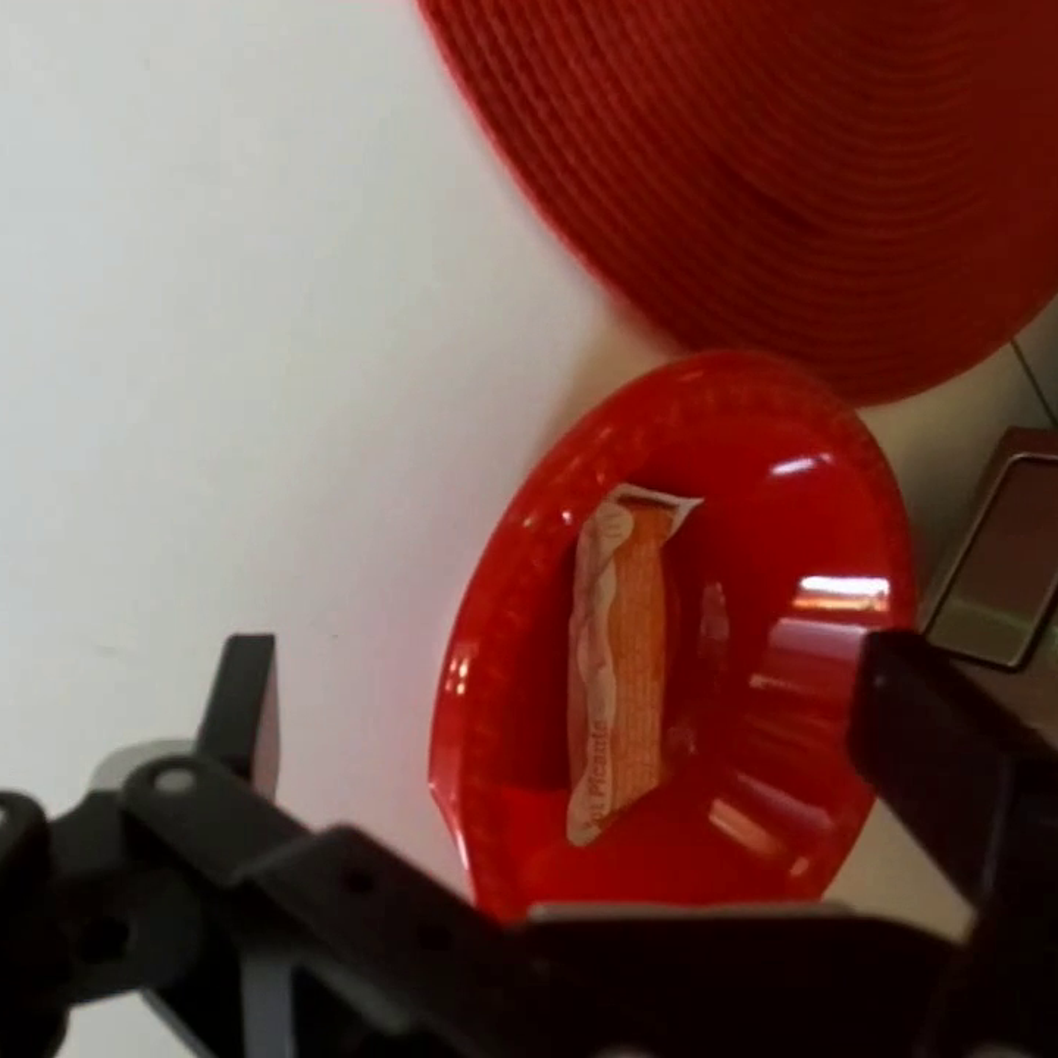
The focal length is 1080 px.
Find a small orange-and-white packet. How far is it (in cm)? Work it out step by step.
Location: (619, 597)
Edges: (595, 839), (643, 489)
Size in pixels = √((643 - 595)² + (839 - 489)²) = 353 px
True size ≈ 8.8 cm
Depth = focal length · true size / size in pixels = 1080 · 8.8 / 353 = 26.9 cm
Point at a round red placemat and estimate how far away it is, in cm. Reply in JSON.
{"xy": [828, 171], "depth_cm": 28.2}
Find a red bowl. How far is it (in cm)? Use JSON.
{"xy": [723, 431], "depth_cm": 22.5}
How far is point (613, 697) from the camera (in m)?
0.262
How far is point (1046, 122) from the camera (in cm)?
33.6
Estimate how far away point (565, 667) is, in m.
0.263
